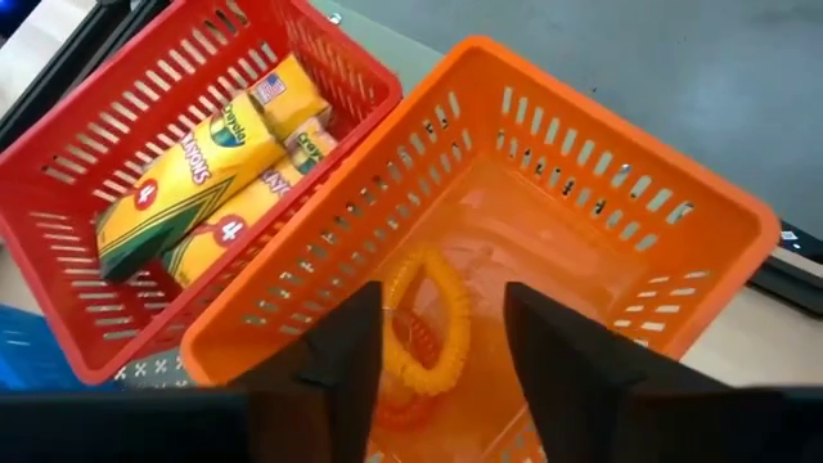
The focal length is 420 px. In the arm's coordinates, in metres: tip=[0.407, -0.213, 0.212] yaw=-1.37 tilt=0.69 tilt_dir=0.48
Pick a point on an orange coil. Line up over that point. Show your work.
Orange coil: at (425, 320)
Spot straight below the gripper: (470, 319)
Offset right in the image ≈ -0.020 m
Offset up in the image ≈ 0.000 m
Image right, in the arm's axes = (cos(yaw), sin(yaw)) = (cos(-1.37), sin(-1.37)) = (0.199, -0.980)
Image up, in the arm's axes = (-sin(yaw), cos(yaw)) = (0.980, 0.199)
Move = offset right × image right + offset up × image up = -0.020 × (0.199, -0.980) + 0.000 × (0.980, 0.199) = (-0.004, 0.020) m
Target = tip + move = (0.407, -0.213) + (-0.004, 0.020) = (0.403, -0.193) m
Distance to move = √((-0.004)² + 0.020²) = 0.02040 m
Lined up already (within 0.02 m)? 0.02040 ≥ 0.02, so no
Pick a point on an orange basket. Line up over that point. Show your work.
Orange basket: at (516, 257)
Spot straight below the gripper: (470, 319)
Offset right in the image ≈ 0.020 m
Offset up in the image ≈ 0.027 m
Image right, in the arm's axes = (cos(yaw), sin(yaw)) = (cos(-1.37), sin(-1.37)) = (0.199, -0.980)
Image up, in the arm's axes = (-sin(yaw), cos(yaw)) = (0.980, 0.199)
Move = offset right × image right + offset up × image up = 0.020 × (0.199, -0.980) + 0.027 × (0.980, 0.199) = (0.030, -0.014) m
Target = tip + move = (0.407, -0.213) + (0.030, -0.014) = (0.437, -0.227) m
Distance to move = √(0.030² + (-0.014)²) = 0.033 m
Lined up already (within 0.02 m)? 0.033 ≥ 0.02, so no
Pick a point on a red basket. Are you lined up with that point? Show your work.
Red basket: at (139, 98)
Spot straight below the gripper: (470, 319)
Offset right in the image ≈ -0.147 m
Offset up in the image ≈ 0.100 m
Image right, in the arm's axes = (cos(yaw), sin(yaw)) = (cos(-1.37), sin(-1.37)) = (0.199, -0.980)
Image up, in the arm's axes = (-sin(yaw), cos(yaw)) = (0.980, 0.199)
Move = offset right × image right + offset up × image up = -0.147 × (0.199, -0.980) + 0.100 × (0.980, 0.199) = (0.069, 0.164) m
Target = tip + move = (0.407, -0.213) + (0.069, 0.164) = (0.476, -0.049) m
Distance to move = √(0.069² + 0.164²) = 0.178 m
Lined up (within 0.02 m)? 0.178 ≥ 0.02, so no
